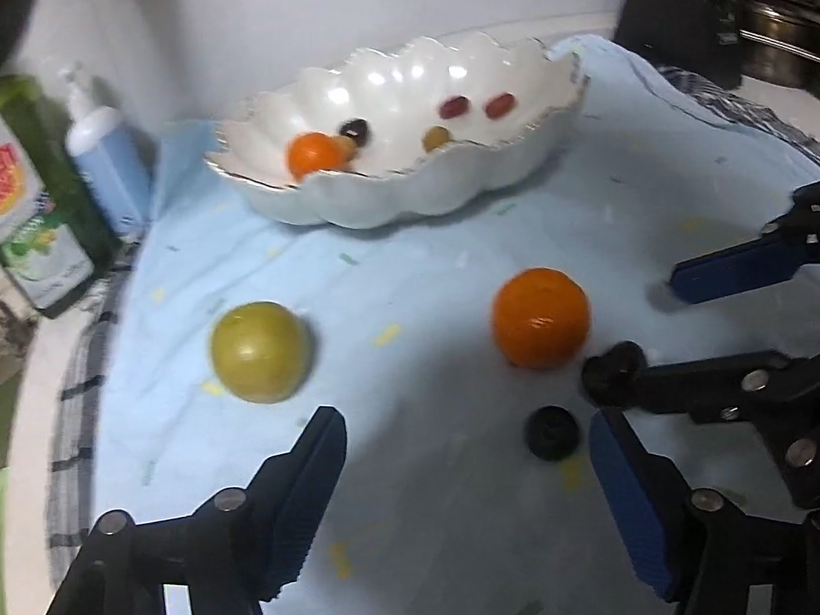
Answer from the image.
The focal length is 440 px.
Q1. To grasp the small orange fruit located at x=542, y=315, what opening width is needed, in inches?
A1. 1.7 inches

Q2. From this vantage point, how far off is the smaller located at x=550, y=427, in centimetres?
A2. 16.1 centimetres

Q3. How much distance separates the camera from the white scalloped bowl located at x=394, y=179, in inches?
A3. 8.2 inches

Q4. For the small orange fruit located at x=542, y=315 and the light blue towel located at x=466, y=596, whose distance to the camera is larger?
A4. the small orange fruit

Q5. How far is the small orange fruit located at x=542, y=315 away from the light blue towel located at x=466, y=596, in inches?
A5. 4.5 inches

